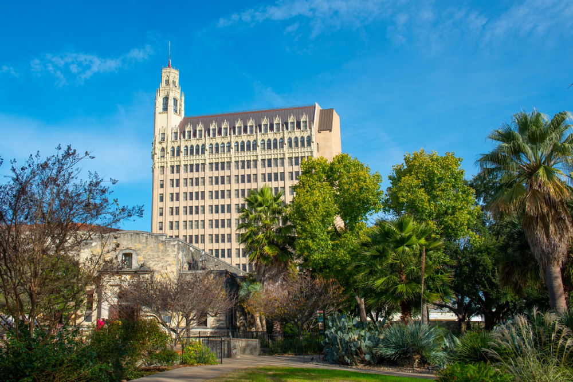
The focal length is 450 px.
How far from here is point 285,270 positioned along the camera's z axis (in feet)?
98.2

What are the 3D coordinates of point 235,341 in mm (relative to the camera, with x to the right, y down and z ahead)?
(-2690, 7963, 23672)

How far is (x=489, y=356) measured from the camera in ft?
36.3

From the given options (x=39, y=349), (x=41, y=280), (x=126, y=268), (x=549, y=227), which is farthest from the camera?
(x=126, y=268)

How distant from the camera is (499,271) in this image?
20047mm

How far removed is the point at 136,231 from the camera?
113 ft

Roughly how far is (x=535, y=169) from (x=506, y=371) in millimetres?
9858

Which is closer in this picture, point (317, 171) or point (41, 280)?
point (41, 280)

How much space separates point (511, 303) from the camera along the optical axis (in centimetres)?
3369

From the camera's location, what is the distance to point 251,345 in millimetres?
25516

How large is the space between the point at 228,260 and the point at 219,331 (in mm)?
42976

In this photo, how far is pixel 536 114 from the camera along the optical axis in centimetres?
1755

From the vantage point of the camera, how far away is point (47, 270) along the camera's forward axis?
1222 cm

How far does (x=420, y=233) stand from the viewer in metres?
19.3

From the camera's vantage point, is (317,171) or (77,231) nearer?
(77,231)

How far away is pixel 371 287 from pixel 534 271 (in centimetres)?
693

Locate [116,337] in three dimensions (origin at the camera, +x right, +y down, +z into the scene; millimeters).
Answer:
(-5646, 4858, 14781)

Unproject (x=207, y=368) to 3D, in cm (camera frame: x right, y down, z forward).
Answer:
(-270, 605, 1520)

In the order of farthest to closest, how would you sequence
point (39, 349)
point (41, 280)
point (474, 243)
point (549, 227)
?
point (474, 243) > point (549, 227) > point (41, 280) > point (39, 349)

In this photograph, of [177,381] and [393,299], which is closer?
[177,381]

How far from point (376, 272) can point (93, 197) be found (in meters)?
12.4

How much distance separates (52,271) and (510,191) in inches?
631

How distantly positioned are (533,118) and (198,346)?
15813 mm
